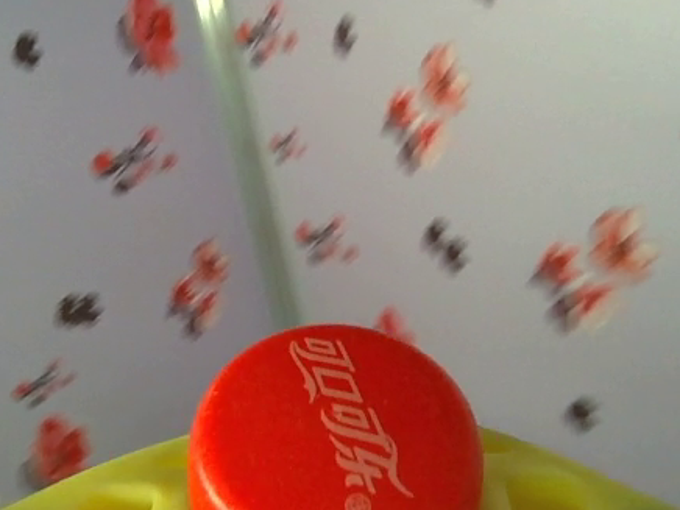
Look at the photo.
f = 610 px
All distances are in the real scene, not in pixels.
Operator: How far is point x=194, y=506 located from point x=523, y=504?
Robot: 37 mm
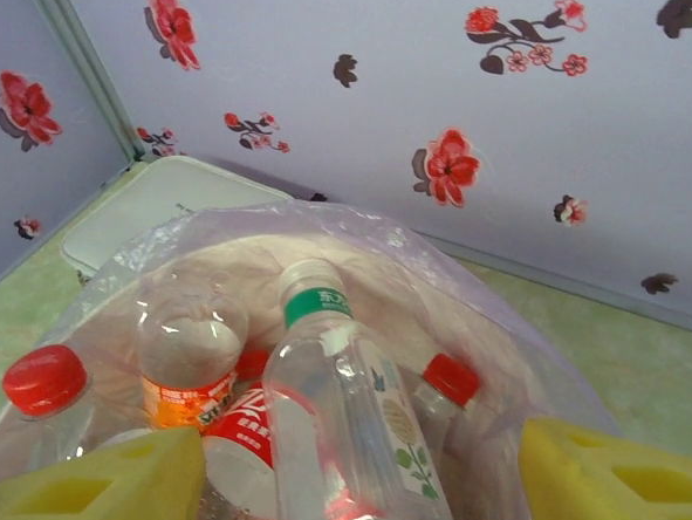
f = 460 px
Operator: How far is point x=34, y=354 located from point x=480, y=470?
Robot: 243 mm
